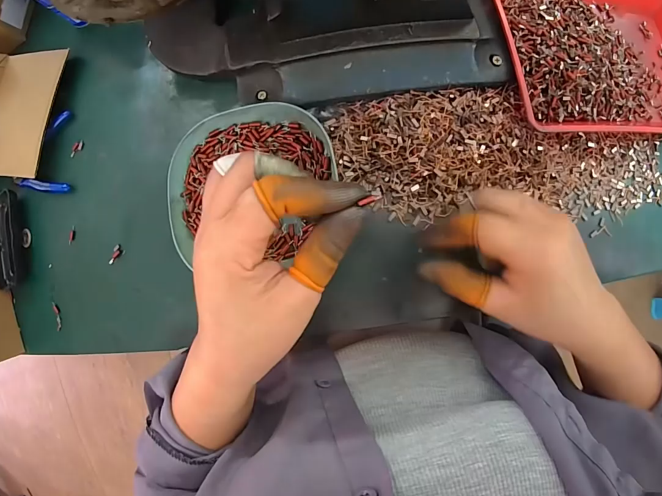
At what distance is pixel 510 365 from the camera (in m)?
0.221

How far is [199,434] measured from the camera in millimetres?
226

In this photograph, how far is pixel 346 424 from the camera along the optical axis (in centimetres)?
21.9

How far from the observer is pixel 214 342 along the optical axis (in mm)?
186

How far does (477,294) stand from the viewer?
212 mm

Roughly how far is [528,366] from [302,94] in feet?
0.840

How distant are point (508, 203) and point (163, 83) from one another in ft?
0.998

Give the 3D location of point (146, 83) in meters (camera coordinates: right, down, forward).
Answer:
(-0.175, -0.155, 0.299)

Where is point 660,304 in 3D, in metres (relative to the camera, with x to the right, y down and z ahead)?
(1.111, 0.186, 0.899)

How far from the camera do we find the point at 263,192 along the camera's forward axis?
16.5cm

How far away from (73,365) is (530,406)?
148.3cm

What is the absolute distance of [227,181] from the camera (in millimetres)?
180

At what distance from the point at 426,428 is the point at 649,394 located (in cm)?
19.6

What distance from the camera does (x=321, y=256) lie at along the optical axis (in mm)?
183

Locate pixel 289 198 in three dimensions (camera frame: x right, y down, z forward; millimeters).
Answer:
(-19, -22, 167)

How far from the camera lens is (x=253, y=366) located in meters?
0.195
